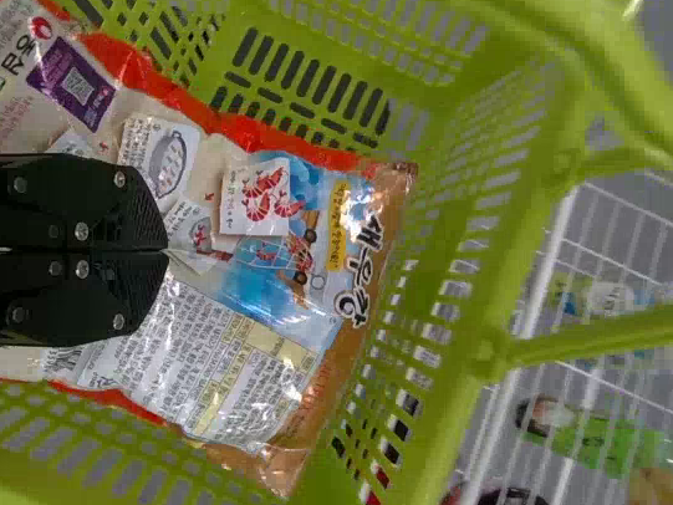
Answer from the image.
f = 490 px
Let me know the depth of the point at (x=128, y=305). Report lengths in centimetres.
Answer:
15.3 centimetres
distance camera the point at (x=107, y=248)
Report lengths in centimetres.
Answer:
14.5 centimetres
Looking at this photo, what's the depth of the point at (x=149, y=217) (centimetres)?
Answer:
16.7 centimetres
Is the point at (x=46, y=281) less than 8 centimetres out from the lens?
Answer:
no
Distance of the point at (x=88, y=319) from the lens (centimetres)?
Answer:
13.4 centimetres
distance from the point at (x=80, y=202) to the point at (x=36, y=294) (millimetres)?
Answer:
28 millimetres
